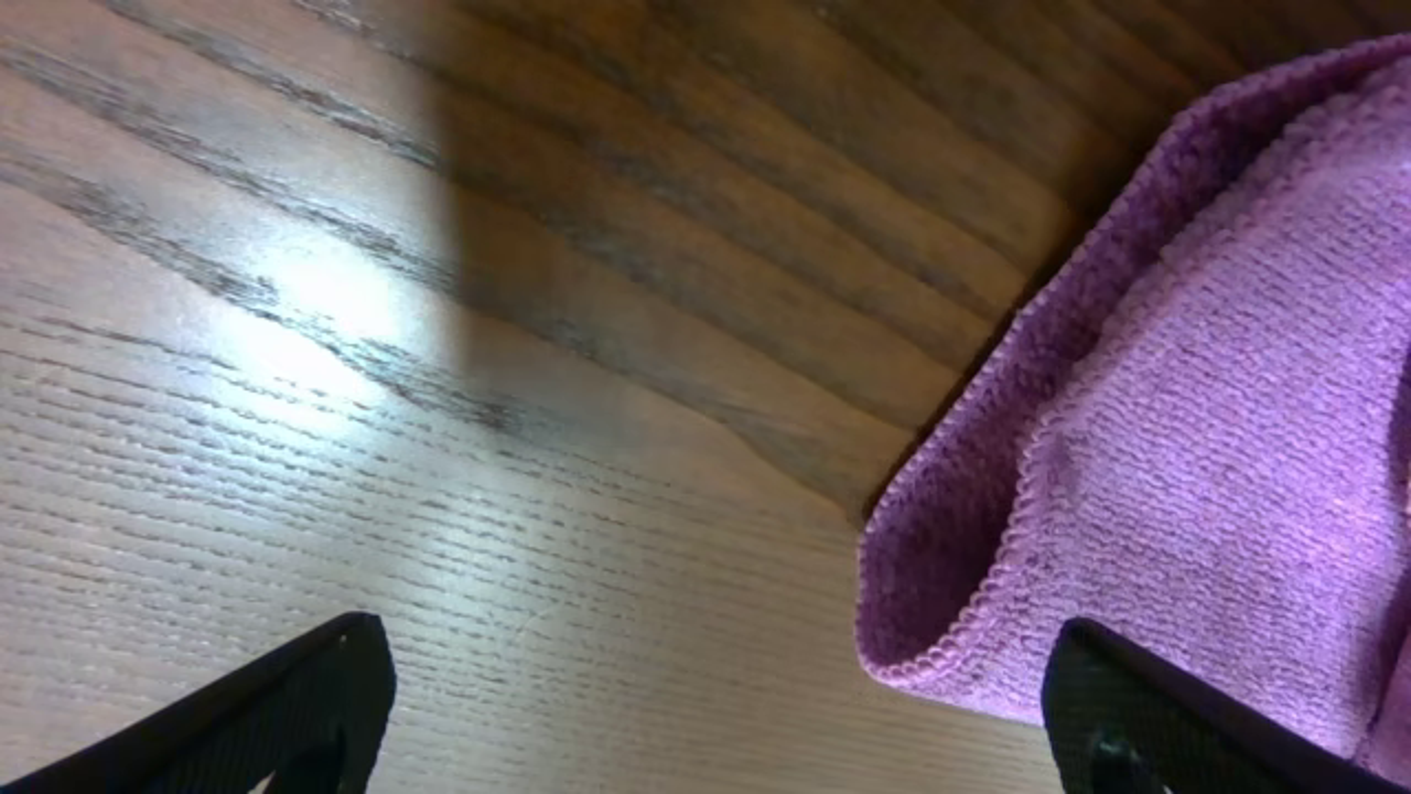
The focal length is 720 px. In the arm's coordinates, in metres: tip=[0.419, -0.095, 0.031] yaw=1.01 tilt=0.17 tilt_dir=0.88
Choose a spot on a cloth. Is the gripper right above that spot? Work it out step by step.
Cloth: at (1149, 486)
Spot straight below the gripper: (668, 485)
Offset right in the picture ≈ 0.083 m
Offset up in the picture ≈ 0.004 m
Picture right, in the arm's axes = (cos(yaw), sin(yaw)) = (cos(1.01), sin(1.01)) = (0.532, 0.847)
Picture up, in the arm's axes = (-sin(yaw), cos(yaw)) = (-0.847, 0.532)
Move = offset right × picture right + offset up × picture up = 0.083 × (0.532, 0.847) + 0.004 × (-0.847, 0.532) = (0.041, 0.072) m
Target = tip + move = (0.419, -0.095) + (0.041, 0.072) = (0.460, -0.023) m
Length of the move = √(0.041² + 0.072²) = 0.083 m
Lined up (within 0.02 m)? 0.083 ≥ 0.02, so no
